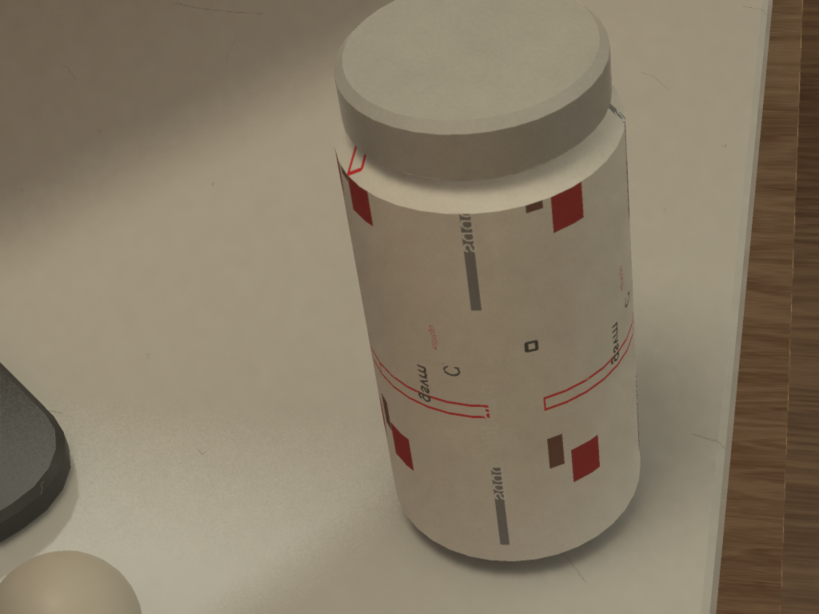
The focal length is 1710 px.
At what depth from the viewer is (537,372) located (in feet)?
1.242

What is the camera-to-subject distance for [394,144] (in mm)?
347

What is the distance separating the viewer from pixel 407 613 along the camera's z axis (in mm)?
417

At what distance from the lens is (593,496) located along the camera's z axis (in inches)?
16.21

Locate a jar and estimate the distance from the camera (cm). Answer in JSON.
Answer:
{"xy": [494, 267], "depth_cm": 35.8}

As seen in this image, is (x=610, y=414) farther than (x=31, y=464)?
No

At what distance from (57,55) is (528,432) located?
31.9 centimetres

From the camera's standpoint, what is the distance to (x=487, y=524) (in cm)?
41.1

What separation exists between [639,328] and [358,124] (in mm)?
159

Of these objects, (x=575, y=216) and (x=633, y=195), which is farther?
(x=633, y=195)

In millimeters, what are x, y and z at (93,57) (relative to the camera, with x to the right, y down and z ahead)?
(-117, -93, 634)

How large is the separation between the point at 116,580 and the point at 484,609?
0.089 m

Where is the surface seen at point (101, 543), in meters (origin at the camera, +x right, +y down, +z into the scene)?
(-0.080, 0.062, 0.447)

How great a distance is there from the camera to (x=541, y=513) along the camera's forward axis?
1.338 ft

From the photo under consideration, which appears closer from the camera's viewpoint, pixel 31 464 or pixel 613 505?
pixel 613 505

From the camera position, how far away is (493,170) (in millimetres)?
345

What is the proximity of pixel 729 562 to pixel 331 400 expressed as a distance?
54.7cm

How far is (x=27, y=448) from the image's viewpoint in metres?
0.463
